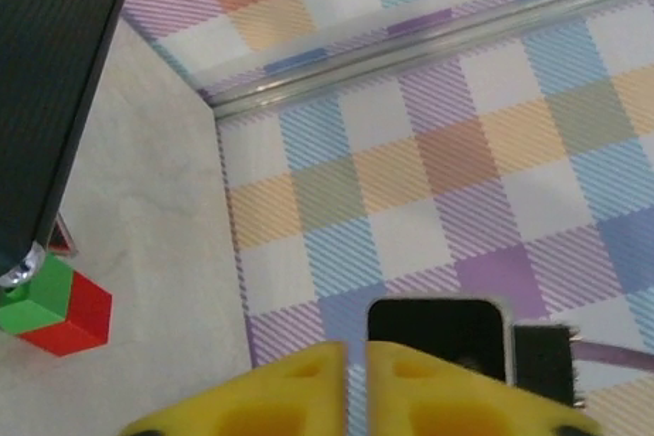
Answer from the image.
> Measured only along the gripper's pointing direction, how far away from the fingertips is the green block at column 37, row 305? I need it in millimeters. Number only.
150
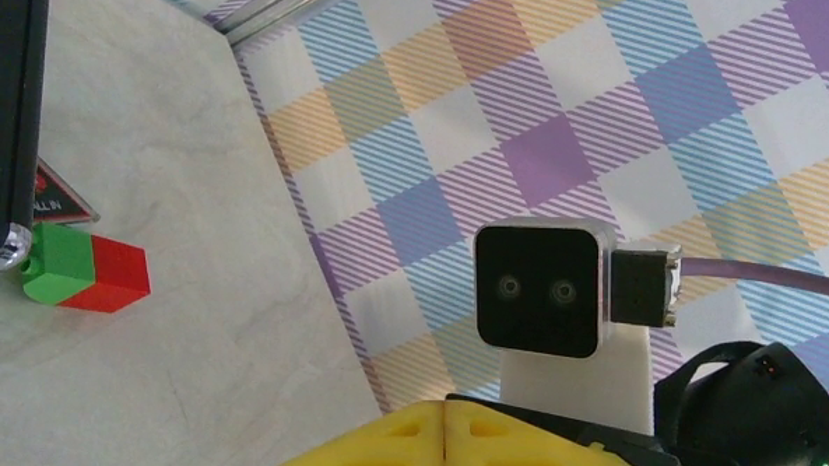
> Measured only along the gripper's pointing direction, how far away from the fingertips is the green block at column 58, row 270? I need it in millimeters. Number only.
177
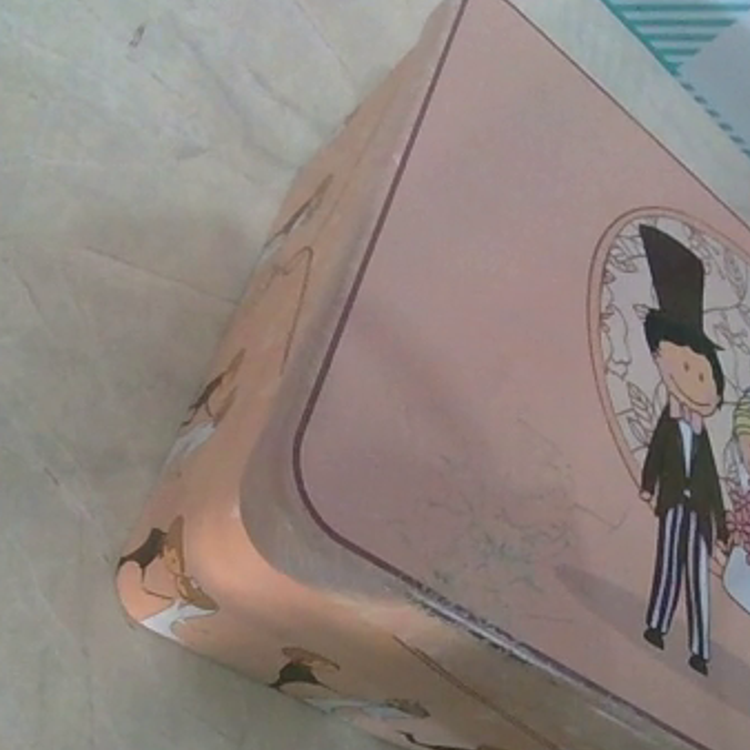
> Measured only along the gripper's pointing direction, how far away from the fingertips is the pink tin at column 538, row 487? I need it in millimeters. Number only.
85
